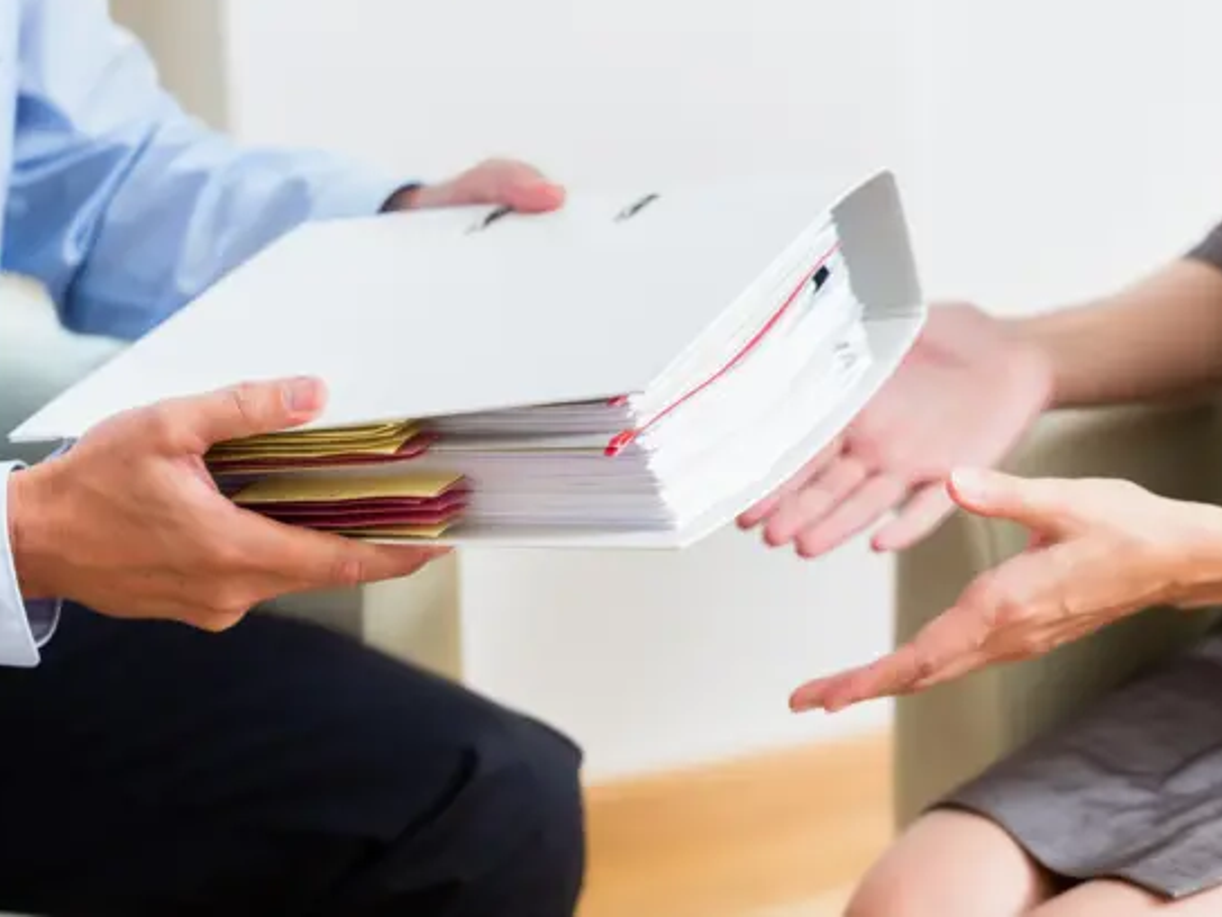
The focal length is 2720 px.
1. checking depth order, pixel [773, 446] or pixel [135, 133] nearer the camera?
pixel [773, 446]
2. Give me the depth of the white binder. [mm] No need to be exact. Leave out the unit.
978
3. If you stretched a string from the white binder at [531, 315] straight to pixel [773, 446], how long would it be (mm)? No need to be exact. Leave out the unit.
109
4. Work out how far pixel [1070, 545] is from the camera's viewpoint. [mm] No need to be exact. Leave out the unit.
1003
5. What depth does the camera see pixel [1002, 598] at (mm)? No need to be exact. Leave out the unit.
995
